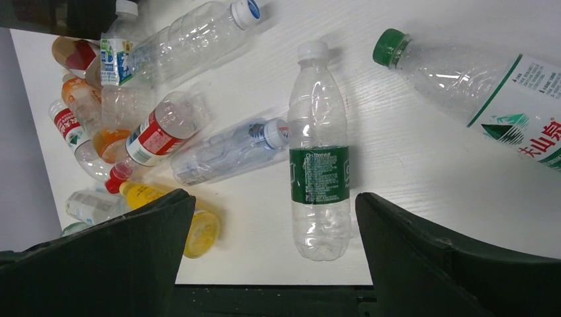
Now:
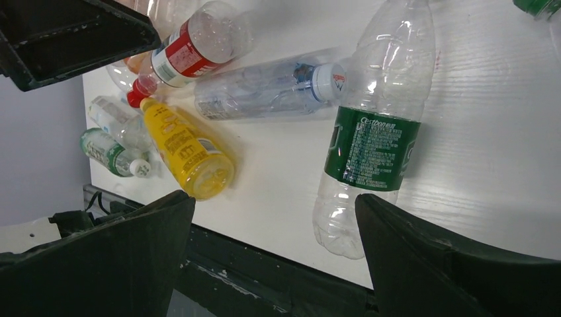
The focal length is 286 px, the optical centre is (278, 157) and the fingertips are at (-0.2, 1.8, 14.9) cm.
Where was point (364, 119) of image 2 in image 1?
[308, 154]
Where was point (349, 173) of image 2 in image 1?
[309, 195]
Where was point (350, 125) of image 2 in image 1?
[301, 161]
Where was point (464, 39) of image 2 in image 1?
[358, 84]
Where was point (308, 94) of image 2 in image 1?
[264, 146]
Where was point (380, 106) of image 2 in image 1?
[316, 143]
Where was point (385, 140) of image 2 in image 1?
[327, 165]
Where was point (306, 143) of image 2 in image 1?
[272, 184]
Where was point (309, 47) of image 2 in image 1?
[253, 111]
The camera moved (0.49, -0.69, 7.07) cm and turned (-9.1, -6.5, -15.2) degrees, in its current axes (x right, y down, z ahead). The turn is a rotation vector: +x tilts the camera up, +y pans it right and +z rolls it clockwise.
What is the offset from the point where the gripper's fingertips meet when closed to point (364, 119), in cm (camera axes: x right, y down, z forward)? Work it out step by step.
Same point in image 1: (308, 154)
Lens distortion: small
Corrected for the turn = (308, 154) rotated by (9.1, 6.5, 15.2) degrees = (347, 121)
Shift in x = 347 - 364 = -17 px
Pixels from centre = 347 - 278 = 69 px
Depth = (focal length · move right - pixels from centre · move ahead) / shift = (286 · 0.49 - 69 · 7.07) / (-17) = (140.14 - 487.83) / (-17) = -347.69 / (-17) = 20.5 cm
Right of the camera = (x - centre x) · depth / focal length = (364 - 278) · 20.5 / 286 = 6.2 cm
Down from the camera = (y - centre y) · depth / focal length = (119 - 157) · 20.5 / 286 = -2.7 cm
From the fingertips = (right, down, depth) - fingertips = (6.2, -2.7, 20.5) - (-0.2, 1.8, 14.9) = (6.4, -4.5, 5.6) cm
Between the fingers? no
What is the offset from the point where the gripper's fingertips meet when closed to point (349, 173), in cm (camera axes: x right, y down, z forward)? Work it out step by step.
Same point in image 1: (309, 195)
Lens distortion: small
Corrected for the turn = (309, 195) rotated by (9.1, 6.5, 15.2) degrees = (336, 161)
Shift in x = 336 - 349 = -13 px
Pixels from centre = 336 - 278 = 58 px
Depth = (focal length · move right - pixels from centre · move ahead) / shift = (286 · 0.49 - 58 · 7.07) / (-13) = (140.14 - 410.06) / (-13) = -269.92 / (-13) = 20.8 cm
Right of the camera = (x - centre x) · depth / focal length = (349 - 278) · 20.8 / 286 = 5.2 cm
Down from the camera = (y - centre y) · depth / focal length = (173 - 157) · 20.8 / 286 = 1.2 cm
From the fingertips = (right, down, depth) - fingertips = (5.2, 1.2, 20.8) - (-0.2, 1.8, 14.9) = (5.4, -0.6, 5.9) cm
Between the fingers? no
